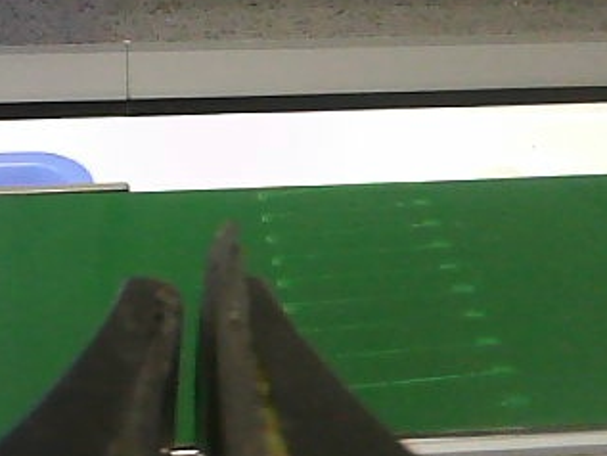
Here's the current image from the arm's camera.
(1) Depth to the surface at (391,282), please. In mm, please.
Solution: 403 millimetres
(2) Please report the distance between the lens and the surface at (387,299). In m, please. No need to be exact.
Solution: 0.39 metres
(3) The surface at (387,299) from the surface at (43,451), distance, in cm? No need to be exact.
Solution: 32 centimetres
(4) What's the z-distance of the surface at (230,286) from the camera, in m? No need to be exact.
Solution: 0.11 metres
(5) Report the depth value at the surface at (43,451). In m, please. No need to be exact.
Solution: 0.08 metres
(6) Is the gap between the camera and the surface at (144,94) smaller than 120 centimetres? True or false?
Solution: true
